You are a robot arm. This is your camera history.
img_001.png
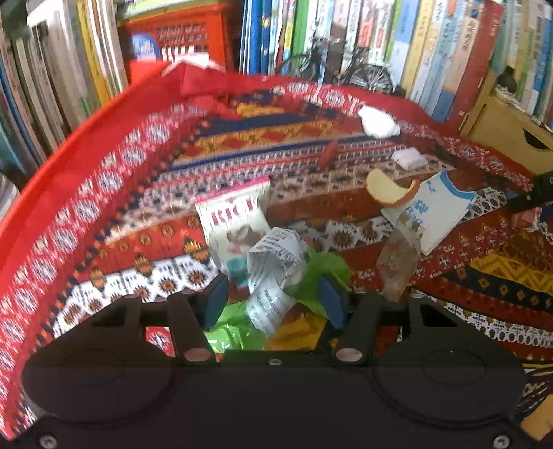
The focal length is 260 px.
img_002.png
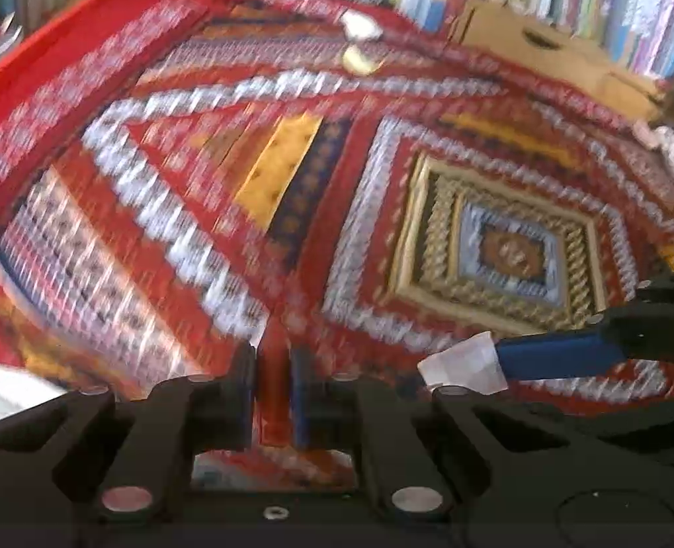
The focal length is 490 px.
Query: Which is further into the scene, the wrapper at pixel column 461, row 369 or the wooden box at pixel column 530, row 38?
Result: the wooden box
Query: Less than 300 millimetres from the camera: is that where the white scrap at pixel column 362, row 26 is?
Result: no
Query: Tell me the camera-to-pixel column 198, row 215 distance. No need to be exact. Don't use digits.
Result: three hundred eighty-two millimetres
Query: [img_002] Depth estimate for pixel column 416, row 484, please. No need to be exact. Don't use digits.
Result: sixty-six millimetres
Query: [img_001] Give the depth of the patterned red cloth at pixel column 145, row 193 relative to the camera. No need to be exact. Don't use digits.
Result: two hundred twenty-nine millimetres
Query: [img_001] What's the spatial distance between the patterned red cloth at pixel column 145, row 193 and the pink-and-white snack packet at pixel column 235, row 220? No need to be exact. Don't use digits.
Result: one hundred twelve millimetres
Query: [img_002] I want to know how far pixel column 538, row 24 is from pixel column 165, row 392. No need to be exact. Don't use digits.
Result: seven hundred seventy-four millimetres
